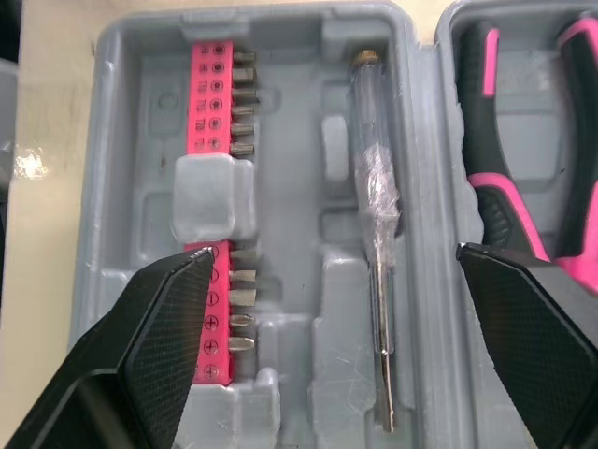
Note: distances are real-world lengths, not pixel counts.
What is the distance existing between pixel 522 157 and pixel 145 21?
0.15 m

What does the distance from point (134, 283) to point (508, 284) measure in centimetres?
7.6

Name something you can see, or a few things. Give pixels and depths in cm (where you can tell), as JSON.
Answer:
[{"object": "pink bit strip", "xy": [217, 94], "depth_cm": 13.5}, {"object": "clear tester screwdriver", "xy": [373, 179]}]

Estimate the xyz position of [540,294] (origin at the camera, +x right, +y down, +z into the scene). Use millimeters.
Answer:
(44, 13, 66)

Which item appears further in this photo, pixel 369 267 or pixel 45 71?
pixel 45 71

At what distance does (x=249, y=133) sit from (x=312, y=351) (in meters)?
0.08

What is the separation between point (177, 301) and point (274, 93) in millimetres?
96

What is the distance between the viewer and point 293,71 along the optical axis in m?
0.14

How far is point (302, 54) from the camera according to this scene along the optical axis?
143mm

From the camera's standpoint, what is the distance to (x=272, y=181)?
5.24 inches

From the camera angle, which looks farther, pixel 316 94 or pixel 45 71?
pixel 45 71

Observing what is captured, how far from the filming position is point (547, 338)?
0.211ft

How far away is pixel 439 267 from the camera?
0.12m

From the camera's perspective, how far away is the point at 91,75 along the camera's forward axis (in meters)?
0.16

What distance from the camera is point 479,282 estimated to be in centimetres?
9.1

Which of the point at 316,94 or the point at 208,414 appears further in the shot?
the point at 316,94

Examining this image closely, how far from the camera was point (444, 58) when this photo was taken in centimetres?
13.0

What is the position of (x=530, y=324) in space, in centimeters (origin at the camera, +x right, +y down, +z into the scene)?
(4.3, 1.9, 6.8)
